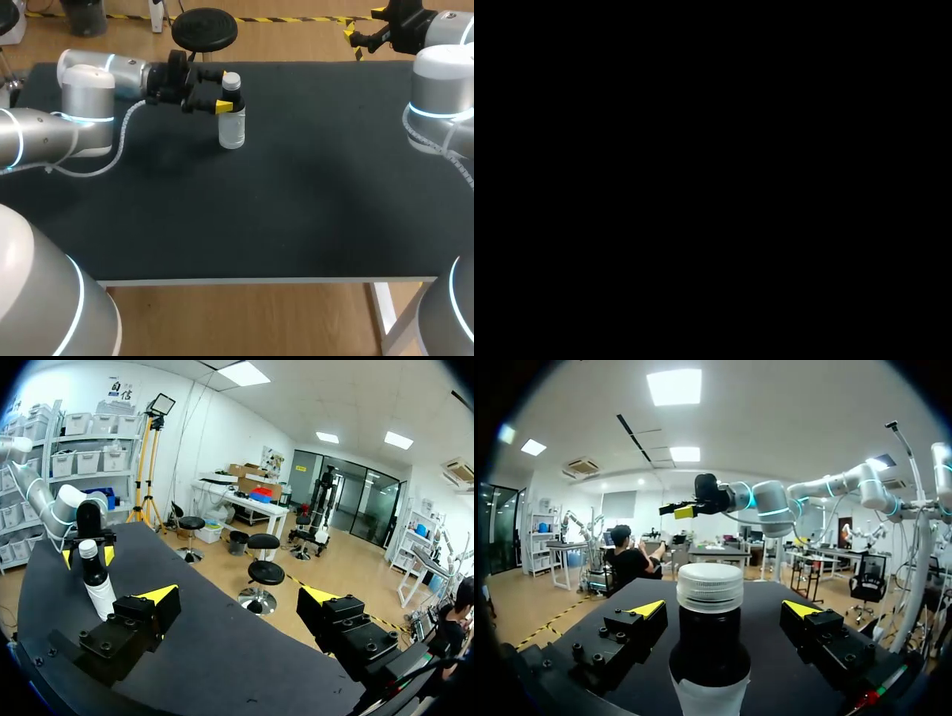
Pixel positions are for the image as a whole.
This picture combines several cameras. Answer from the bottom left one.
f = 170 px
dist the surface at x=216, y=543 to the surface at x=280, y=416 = 306 cm
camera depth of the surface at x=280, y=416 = 287 cm
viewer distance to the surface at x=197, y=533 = 248 cm
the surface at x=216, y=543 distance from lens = 247 cm
